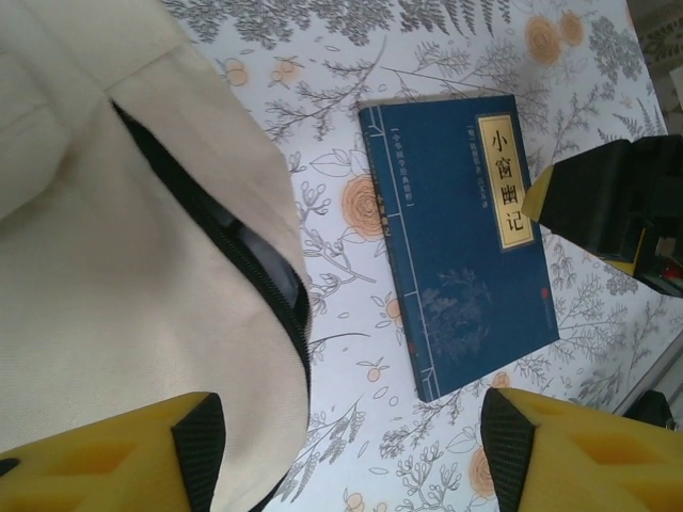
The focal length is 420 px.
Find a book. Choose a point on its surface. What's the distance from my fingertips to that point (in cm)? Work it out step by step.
Where the fingertips would meet: at (353, 408), depth ≈ 9.4 cm
Book: at (459, 245), depth ≈ 27.1 cm
Forward = object depth − fingertip depth = 27.1 − 9.4 = 17.7 cm
Right of the fingertips ≈ 7.3 cm
Down from the fingertips ≈ -4.1 cm
Total distance = √(forward² + right² + down²) = √(17.7² + 7.3² + (-4.1)²) = 19.6 cm
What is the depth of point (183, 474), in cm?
7.3
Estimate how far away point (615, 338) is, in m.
0.358
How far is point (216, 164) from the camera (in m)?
0.186
